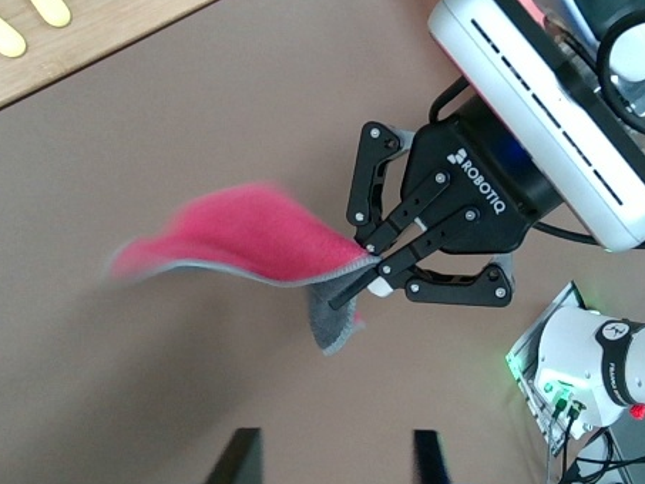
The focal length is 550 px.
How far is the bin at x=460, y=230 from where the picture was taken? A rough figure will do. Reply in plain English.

I can't spot any bin.

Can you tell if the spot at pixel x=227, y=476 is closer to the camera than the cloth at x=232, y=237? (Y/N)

Y

